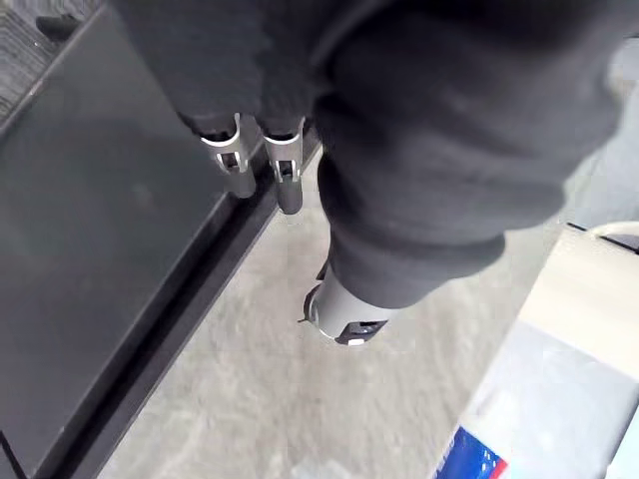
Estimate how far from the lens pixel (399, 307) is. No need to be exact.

The depth is 0.08 m.

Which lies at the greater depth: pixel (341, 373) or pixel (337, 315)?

Pixel (341, 373) is further away.

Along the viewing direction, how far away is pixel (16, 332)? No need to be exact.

It's about 0.20 m away.

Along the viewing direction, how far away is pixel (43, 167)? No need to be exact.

Maybe 0.25 m.

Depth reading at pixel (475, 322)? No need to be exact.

Its depth is about 0.13 m.

